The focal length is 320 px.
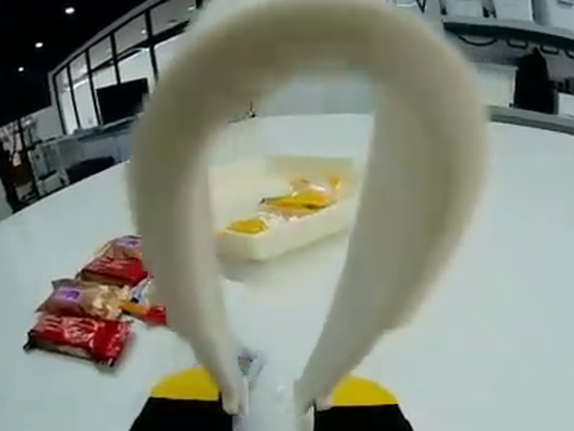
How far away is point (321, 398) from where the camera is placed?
0.08 m

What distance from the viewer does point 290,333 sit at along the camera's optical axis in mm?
173

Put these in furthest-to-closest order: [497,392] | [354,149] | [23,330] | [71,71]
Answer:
[71,71], [354,149], [23,330], [497,392]

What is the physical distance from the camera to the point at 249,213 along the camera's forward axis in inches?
12.73

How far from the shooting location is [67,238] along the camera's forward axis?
0.34m

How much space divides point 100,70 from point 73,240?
5272 mm

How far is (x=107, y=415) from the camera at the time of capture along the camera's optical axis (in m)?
0.12

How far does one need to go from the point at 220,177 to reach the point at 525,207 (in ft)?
1.19

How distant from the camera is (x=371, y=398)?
8.1 cm

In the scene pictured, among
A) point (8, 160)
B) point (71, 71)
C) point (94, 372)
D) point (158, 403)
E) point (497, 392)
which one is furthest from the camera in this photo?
point (71, 71)

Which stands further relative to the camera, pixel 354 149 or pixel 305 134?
pixel 305 134

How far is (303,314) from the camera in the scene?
0.613ft

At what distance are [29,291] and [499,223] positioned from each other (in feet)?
1.51

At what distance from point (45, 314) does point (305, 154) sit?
0.47 metres

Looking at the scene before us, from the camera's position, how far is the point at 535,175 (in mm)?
365

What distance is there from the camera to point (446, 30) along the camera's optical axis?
1840mm

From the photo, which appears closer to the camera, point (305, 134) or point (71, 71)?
point (305, 134)

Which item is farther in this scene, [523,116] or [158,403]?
[523,116]

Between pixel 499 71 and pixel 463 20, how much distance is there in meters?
0.43

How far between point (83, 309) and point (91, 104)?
5673 millimetres

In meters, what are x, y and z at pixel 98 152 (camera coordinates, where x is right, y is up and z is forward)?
(-1.612, 0.556, 2.365)

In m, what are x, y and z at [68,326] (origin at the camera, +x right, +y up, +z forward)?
(-0.143, -0.072, 0.164)

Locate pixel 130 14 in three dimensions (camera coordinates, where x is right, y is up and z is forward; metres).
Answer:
(-2.147, 2.880, 3.433)
